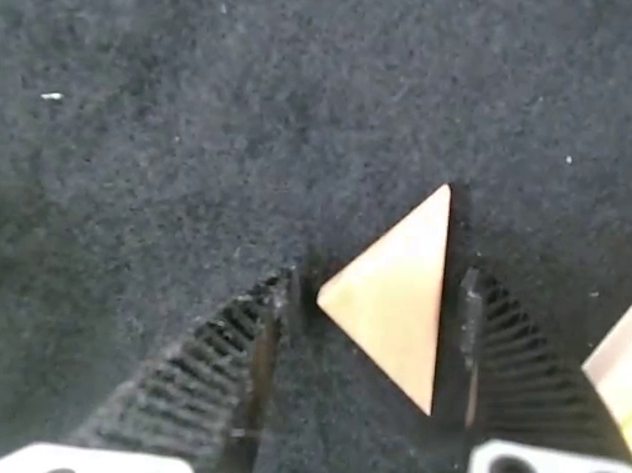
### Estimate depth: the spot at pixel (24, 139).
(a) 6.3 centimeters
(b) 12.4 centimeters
(b) 12.4 centimeters

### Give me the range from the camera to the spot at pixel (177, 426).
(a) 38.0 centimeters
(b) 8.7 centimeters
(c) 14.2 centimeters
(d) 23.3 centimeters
(b) 8.7 centimeters

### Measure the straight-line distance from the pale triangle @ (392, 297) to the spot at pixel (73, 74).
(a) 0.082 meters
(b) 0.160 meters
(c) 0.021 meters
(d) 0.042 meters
(a) 0.082 meters

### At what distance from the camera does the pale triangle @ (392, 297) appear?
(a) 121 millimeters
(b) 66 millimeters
(a) 121 millimeters

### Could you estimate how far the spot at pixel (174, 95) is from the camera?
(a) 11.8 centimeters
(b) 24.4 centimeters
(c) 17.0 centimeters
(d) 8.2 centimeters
(a) 11.8 centimeters

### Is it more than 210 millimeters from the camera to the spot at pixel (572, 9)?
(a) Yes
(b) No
(b) No

